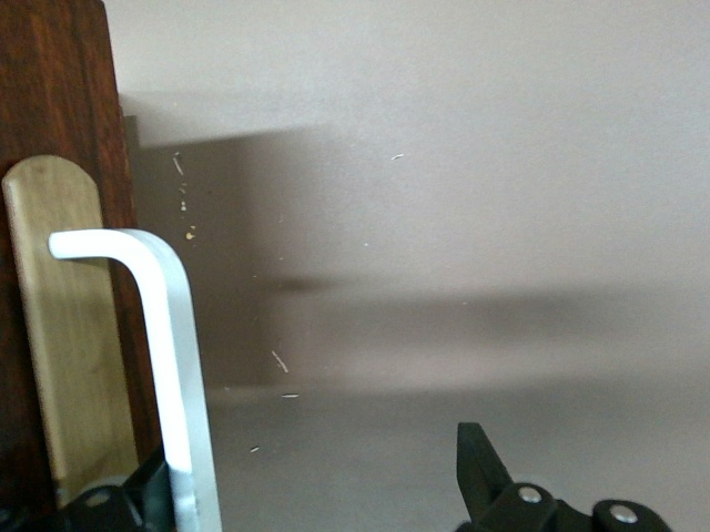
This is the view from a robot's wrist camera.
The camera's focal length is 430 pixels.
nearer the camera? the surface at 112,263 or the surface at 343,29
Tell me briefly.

Going with the surface at 112,263.

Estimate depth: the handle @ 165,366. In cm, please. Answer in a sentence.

Its depth is about 11.2 cm.

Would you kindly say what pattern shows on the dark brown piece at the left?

Streaky wood grain

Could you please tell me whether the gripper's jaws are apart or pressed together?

The gripper's jaws are apart.

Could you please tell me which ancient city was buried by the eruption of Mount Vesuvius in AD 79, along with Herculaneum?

Pompeii

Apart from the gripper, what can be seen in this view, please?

Dark and light wooden pieces, a pale bent handle, a grey surface, small bits of debris

